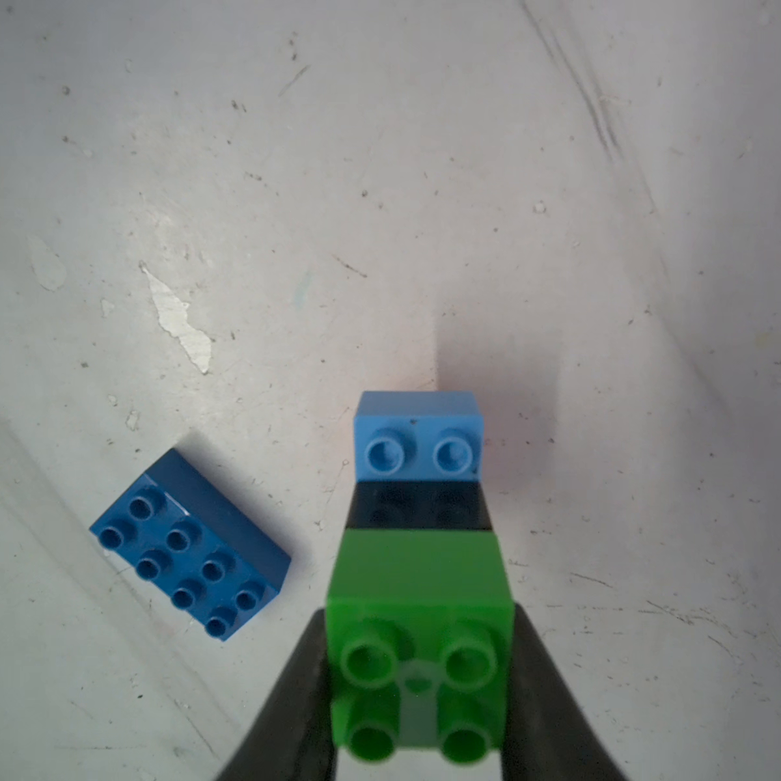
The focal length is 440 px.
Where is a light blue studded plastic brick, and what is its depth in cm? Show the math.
Position in the image: (418, 432)
Opposite edges: (354, 436), (483, 436)
Size in pixels = 483 - 354 = 129 px
True size ≈ 3.1 cm
Distance from the camera = focal length × true size / size in pixels = 440 × 3.1 / 129 = 10.6 cm
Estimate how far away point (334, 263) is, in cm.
15.1
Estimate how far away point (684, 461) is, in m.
0.174
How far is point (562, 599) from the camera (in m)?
0.190
